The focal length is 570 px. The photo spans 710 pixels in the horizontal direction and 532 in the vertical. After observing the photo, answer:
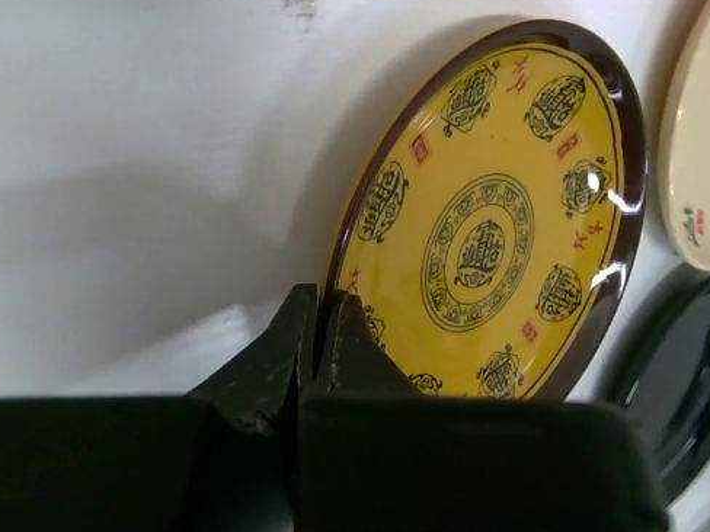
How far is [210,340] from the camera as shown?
0.149 m

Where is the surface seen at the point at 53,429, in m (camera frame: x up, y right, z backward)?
(-0.009, -0.018, -0.033)

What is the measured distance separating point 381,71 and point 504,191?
61 millimetres

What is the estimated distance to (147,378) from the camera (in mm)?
143

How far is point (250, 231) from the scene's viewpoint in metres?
0.145

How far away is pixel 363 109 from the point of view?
0.496ft

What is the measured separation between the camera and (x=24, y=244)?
117 millimetres

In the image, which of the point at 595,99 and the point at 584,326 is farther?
the point at 584,326

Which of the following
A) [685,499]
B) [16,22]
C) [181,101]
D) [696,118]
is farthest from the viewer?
[685,499]

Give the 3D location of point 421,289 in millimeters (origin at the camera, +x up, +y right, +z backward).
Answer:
(-7, 20, -178)

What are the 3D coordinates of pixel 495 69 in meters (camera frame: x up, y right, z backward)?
(0.057, 0.040, -0.162)

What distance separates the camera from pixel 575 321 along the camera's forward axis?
22.9cm

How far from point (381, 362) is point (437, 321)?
9.5 cm

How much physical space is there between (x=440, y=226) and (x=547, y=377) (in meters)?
0.093

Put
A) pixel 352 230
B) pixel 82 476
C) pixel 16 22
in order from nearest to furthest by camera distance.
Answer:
pixel 82 476, pixel 16 22, pixel 352 230

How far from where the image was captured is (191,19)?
0.393ft

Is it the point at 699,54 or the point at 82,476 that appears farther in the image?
the point at 699,54

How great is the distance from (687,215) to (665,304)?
0.048 meters

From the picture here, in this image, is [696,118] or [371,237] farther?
[696,118]

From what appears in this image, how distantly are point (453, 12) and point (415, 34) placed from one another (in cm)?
1.4

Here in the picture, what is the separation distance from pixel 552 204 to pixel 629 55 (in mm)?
63

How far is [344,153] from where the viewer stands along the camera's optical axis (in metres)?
0.152

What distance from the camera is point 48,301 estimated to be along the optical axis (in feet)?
0.405
